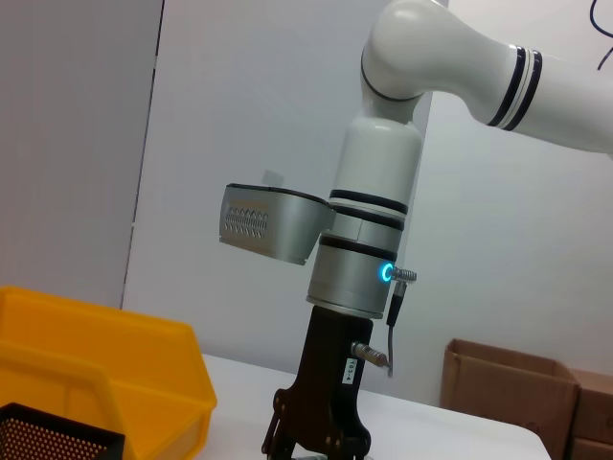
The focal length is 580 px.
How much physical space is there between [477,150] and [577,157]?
1.290ft

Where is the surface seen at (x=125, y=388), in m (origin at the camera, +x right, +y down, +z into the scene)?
(-0.150, 0.134, 0.505)

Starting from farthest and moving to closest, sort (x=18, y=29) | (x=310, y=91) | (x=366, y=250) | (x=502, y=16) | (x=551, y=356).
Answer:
(x=551, y=356), (x=502, y=16), (x=310, y=91), (x=18, y=29), (x=366, y=250)

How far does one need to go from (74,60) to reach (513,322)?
2.257m

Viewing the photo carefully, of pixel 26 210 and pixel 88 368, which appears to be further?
pixel 26 210

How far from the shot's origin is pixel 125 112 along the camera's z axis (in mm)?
800

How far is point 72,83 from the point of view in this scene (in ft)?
2.199

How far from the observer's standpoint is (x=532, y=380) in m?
2.356

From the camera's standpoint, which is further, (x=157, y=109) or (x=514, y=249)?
(x=514, y=249)

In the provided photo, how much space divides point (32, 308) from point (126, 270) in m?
0.346

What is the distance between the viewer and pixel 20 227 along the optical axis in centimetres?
62.1

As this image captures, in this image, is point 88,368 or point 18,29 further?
point 18,29

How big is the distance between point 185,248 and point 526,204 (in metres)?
1.939

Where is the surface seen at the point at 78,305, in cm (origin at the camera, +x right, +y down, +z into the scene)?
(-19.8, 6.5, 52.4)

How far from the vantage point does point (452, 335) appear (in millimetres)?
2552

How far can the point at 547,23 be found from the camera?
2.153 metres

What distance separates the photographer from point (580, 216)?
7.975ft

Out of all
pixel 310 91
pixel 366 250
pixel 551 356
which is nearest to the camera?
pixel 366 250

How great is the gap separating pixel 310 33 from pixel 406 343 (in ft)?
6.495

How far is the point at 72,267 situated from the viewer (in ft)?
2.403

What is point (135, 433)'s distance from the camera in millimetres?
489

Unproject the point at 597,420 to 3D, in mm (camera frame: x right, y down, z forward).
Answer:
(1163, 736, 2308)

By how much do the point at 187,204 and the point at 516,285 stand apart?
77.89 inches
